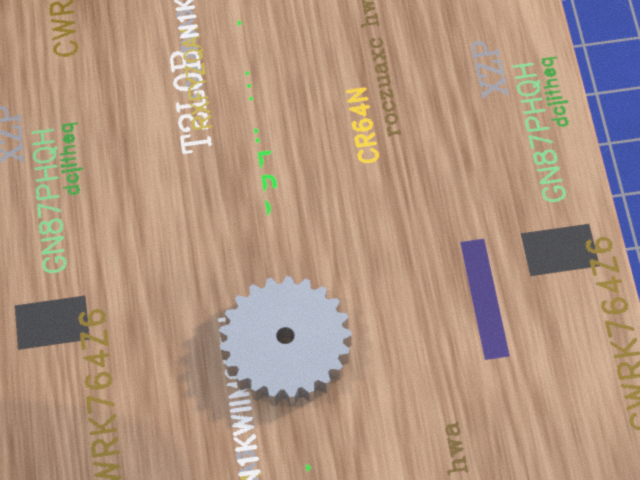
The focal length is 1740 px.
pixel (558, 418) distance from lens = 69 cm
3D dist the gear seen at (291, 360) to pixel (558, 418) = 11 cm
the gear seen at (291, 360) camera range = 69 cm
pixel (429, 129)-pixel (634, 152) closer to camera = pixel (429, 129)
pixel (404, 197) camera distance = 73 cm
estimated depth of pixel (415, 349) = 70 cm
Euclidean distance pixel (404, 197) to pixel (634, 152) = 104 cm
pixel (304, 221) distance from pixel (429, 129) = 7 cm
